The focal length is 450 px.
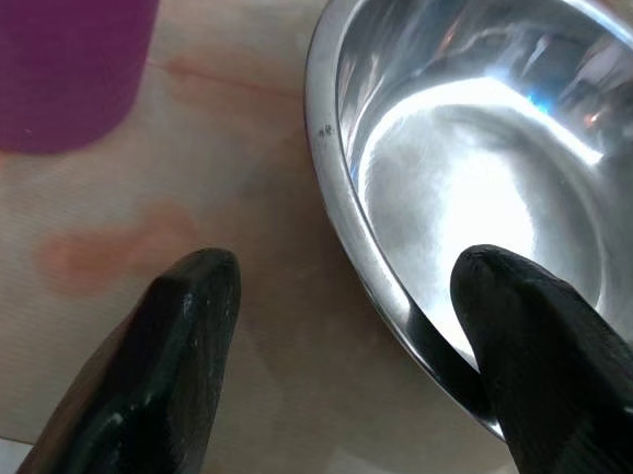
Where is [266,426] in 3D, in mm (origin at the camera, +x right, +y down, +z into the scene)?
(-12, 45, 107)

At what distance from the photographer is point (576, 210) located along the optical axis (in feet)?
0.584

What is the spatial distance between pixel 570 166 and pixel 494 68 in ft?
0.170

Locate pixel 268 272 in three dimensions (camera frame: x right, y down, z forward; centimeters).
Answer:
(-1.3, 1.0, 12.4)

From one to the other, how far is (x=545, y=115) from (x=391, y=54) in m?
0.080

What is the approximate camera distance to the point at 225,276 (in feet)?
0.280

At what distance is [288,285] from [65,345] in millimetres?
56

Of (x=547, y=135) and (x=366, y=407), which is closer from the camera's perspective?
(x=366, y=407)

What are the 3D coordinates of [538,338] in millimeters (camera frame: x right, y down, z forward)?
(35, 16, 70)

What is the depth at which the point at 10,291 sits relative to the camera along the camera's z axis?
0.335ft

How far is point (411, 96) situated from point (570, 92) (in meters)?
0.070

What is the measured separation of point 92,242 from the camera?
114 mm

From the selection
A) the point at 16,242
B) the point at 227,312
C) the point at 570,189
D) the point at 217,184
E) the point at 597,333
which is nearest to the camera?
the point at 597,333

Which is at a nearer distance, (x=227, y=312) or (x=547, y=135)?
(x=227, y=312)

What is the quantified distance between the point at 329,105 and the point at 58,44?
0.056m

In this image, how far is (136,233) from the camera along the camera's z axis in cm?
11.8

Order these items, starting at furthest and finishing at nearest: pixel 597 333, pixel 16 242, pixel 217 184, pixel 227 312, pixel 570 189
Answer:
pixel 570 189 > pixel 217 184 > pixel 16 242 > pixel 227 312 > pixel 597 333

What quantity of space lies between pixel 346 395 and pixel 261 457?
26mm

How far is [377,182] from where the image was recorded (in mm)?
149

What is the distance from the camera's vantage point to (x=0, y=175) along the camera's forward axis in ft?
0.368

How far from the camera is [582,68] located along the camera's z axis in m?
0.175

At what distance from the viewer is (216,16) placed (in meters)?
0.162
